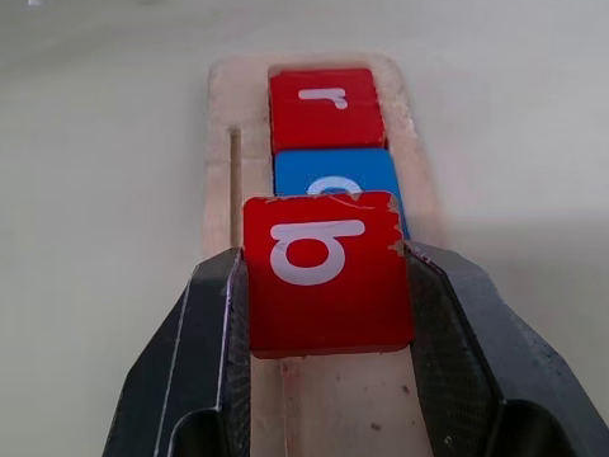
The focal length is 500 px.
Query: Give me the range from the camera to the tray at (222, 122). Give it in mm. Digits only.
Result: 139
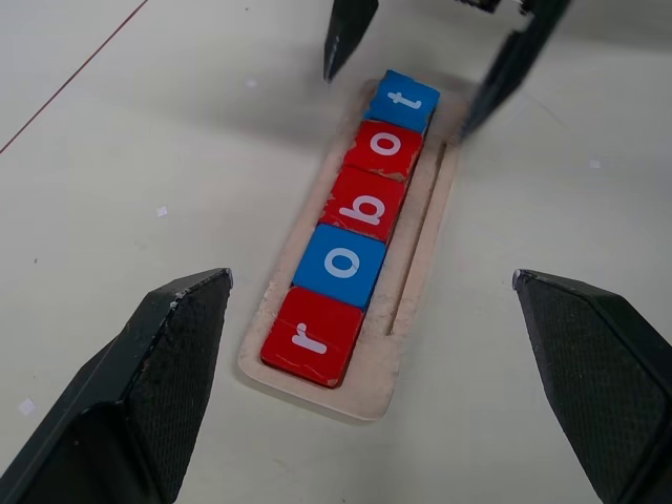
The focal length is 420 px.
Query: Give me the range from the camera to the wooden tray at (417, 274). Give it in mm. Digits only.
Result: 169
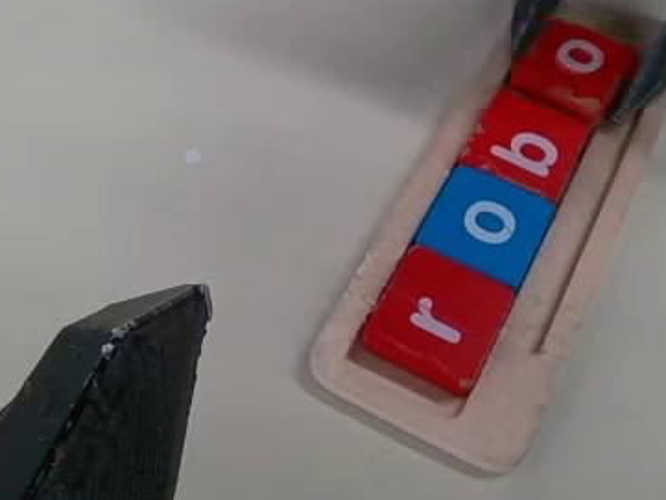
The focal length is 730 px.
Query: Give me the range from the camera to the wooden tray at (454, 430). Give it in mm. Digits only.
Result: 171
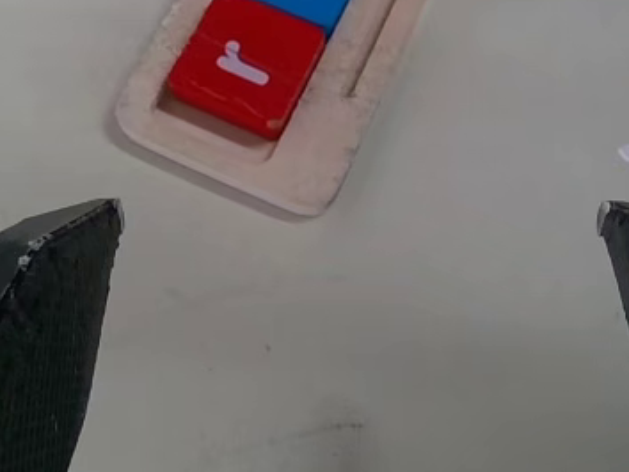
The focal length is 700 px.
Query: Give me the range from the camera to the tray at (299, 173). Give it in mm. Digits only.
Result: 165
